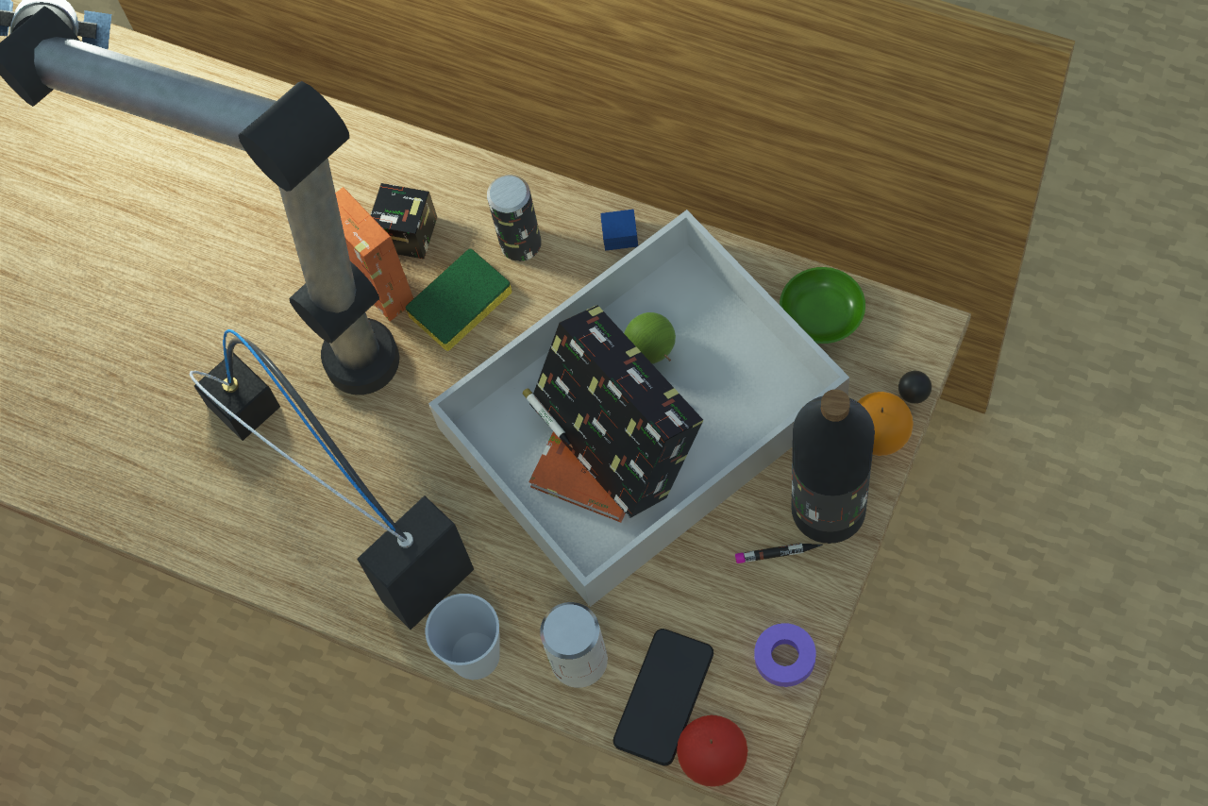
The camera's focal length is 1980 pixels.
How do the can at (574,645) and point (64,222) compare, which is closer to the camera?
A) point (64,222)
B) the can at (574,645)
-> B
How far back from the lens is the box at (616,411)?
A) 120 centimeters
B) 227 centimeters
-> B
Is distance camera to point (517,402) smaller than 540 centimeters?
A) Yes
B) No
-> A
